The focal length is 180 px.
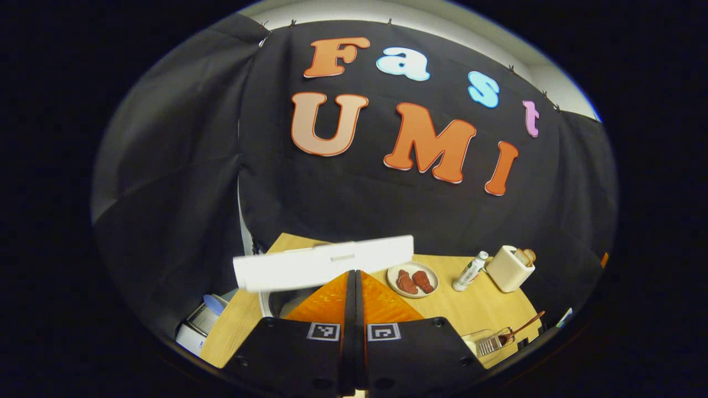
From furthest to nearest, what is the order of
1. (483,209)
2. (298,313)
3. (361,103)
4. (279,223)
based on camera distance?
(279,223)
(483,209)
(361,103)
(298,313)

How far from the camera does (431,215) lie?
0.724 meters

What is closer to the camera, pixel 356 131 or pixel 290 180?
pixel 356 131

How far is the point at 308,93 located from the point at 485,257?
98.8cm

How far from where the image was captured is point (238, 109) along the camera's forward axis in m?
0.616

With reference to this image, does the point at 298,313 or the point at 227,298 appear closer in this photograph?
the point at 298,313

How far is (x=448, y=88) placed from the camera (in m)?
0.489

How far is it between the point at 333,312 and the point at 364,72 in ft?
2.541

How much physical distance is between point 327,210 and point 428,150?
1.692 feet

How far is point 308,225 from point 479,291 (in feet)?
2.910

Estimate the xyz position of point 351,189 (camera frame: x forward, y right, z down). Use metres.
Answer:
(0.718, -0.019, -0.046)

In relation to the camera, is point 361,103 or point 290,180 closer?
point 361,103

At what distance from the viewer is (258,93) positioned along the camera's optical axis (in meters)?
0.615

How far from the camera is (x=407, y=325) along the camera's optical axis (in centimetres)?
6.6

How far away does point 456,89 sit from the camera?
1.587 ft

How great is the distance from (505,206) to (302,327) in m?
0.992

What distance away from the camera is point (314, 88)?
0.581 meters

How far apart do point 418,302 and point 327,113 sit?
2.843ft

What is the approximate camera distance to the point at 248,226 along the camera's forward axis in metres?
0.902

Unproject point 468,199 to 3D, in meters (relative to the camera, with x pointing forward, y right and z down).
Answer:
(0.673, 0.500, -0.002)

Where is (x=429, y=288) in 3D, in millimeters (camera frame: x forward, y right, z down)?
(527, 265, 364)

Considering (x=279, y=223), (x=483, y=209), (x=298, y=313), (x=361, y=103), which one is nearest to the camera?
(x=298, y=313)

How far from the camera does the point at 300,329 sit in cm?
6.2
